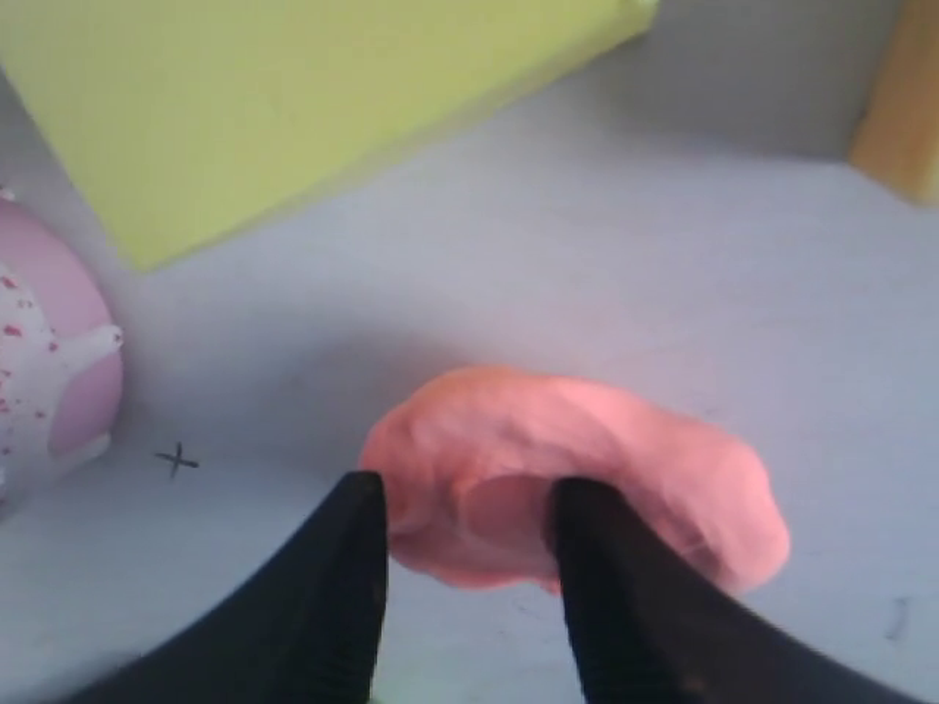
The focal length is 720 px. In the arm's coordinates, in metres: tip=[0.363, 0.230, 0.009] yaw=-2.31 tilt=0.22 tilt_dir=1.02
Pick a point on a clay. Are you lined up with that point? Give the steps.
Clay: pixel (587, 442)
Spot straight below the gripper: (476, 526)
Error right in the picture ≈ 0.016 m
Error up in the picture ≈ 0.018 m
Picture right, in the arm's axes = (cos(yaw), sin(yaw)) = (cos(-2.31), sin(-2.31)) = (-0.674, -0.739)
Picture up, in the arm's axes = (-sin(yaw), cos(yaw)) = (0.739, -0.674)
Move = error right × picture right + error up × picture up = 0.016 × (-0.674, -0.739) + 0.018 × (0.739, -0.674) = (0.003, -0.024) m
Goal = tip + move = (0.363, 0.230) + (0.003, -0.024) = (0.366, 0.206) m
Distance to move = √(0.003² + (-0.024)²) = 0.024 m
Lined up (within 0.02 m)? 0.024 ≥ 0.02, so no
